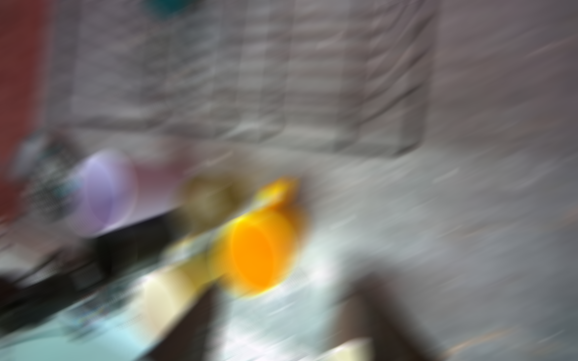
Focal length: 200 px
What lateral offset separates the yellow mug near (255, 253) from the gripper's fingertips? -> 4.6 centimeters left
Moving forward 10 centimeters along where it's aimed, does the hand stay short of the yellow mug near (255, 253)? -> yes
